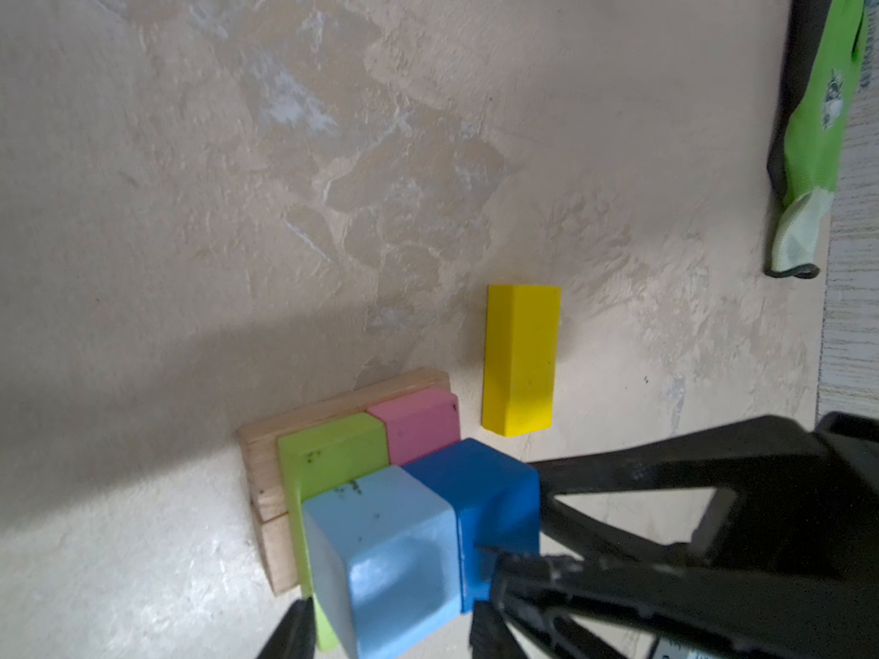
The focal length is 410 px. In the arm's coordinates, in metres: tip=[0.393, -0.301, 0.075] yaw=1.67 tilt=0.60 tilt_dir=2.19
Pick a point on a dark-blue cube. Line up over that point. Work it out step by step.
Dark-blue cube: pixel (479, 480)
Where the gripper would land: (389, 588)
Gap right in the image ≈ 0.034 m
Gap up in the image ≈ 0.013 m
Image right, in the arm's axes = (cos(yaw), sin(yaw)) = (cos(1.67), sin(1.67)) = (-0.099, 0.995)
Image up, in the arm's axes = (-sin(yaw), cos(yaw)) = (-0.995, -0.099)
Move = gap right × image right + gap up × image up = 0.034 × (-0.099, 0.995) + 0.013 × (-0.995, -0.099) = (-0.016, 0.033) m
Target = tip + move = (0.393, -0.301) + (-0.016, 0.033) = (0.377, -0.268) m
Distance to move = √((-0.016)² + 0.033²) = 0.037 m
Lined up to begin with (within 0.02 m)? 0.037 ≥ 0.02, so no
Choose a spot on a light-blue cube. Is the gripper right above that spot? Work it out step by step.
Light-blue cube: pixel (382, 528)
Where the gripper would land: (389, 588)
Gap right in the image ≈ 0.001 m
Gap up in the image ≈ 0.010 m
Image right, in the arm's axes = (cos(yaw), sin(yaw)) = (cos(1.67), sin(1.67)) = (-0.099, 0.995)
Image up, in the arm's axes = (-sin(yaw), cos(yaw)) = (-0.995, -0.099)
Move = gap right × image right + gap up × image up = 0.001 × (-0.099, 0.995) + 0.010 × (-0.995, -0.099) = (-0.010, 0.000) m
Target = tip + move = (0.393, -0.301) + (-0.010, 0.000) = (0.383, -0.301) m
Distance to move = √((-0.010)² + 0.000²) = 0.010 m
Lined up (within 0.02 m)? 0.010 < 0.02, so yes
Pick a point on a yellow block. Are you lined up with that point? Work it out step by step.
Yellow block: pixel (520, 308)
Where the gripper would land: (389, 588)
Gap right in the image ≈ 0.090 m
Gap up in the image ≈ 0.053 m
Image right, in the arm's axes = (cos(yaw), sin(yaw)) = (cos(1.67), sin(1.67)) = (-0.099, 0.995)
Image up, in the arm's axes = (-sin(yaw), cos(yaw)) = (-0.995, -0.099)
Move = gap right × image right + gap up × image up = 0.090 × (-0.099, 0.995) + 0.053 × (-0.995, -0.099) = (-0.062, 0.084) m
Target = tip + move = (0.393, -0.301) + (-0.062, 0.084) = (0.331, -0.217) m
Distance to move = √((-0.062)² + 0.084²) = 0.104 m
Lined up (within 0.02 m)? 0.104 ≥ 0.02, so no
